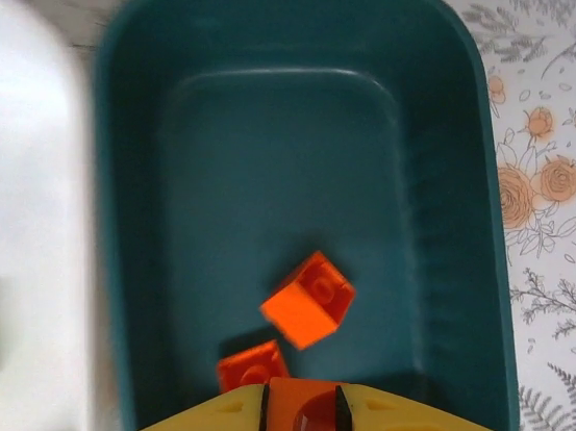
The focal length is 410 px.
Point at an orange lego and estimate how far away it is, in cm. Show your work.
Pixel: (308, 307)
Endpoints: (282, 332), (341, 274)
Size in pixels = √((341 - 282)² + (332 - 274)²) = 83 px
Real size ≈ 4.3 cm
Distance from the camera = focal length × real size / size in pixels = 410 × 4.3 / 83 = 21.2 cm
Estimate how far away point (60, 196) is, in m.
0.20
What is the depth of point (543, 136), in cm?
26.0
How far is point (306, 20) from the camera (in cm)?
18.7
